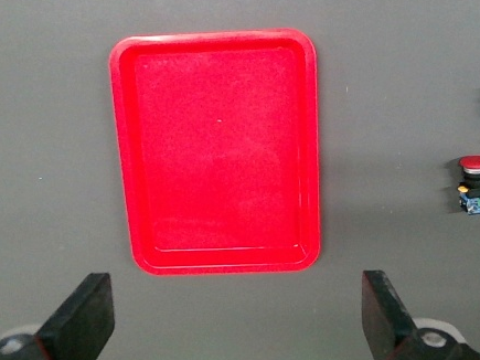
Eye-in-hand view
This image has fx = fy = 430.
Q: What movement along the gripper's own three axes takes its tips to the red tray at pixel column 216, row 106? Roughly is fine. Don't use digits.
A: Left six centimetres, up seven centimetres, forward forty-three centimetres.
